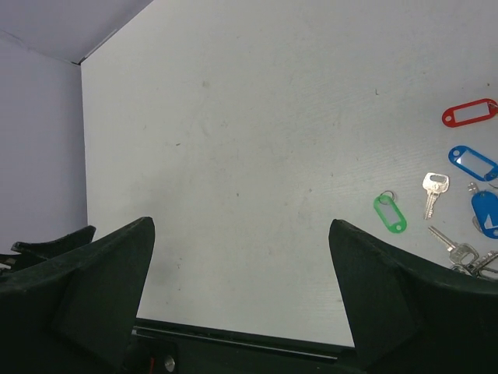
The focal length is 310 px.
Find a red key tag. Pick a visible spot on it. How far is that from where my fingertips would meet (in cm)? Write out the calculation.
Where the fingertips would meet: pixel (241, 224), depth ≈ 14.9 cm
Red key tag: pixel (483, 109), depth ≈ 31.6 cm
Ahead = object depth - fingertip depth = 31.6 - 14.9 = 16.7 cm
Right of the fingertips ≈ 25.0 cm
Down from the fingertips ≈ -9.8 cm
Straight-line distance = √(ahead² + right² + down²) = √(16.7² + 25.0² + (-9.8)²) = 31.6 cm
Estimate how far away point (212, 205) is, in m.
0.546
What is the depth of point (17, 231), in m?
0.735
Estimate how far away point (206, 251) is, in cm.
54.9
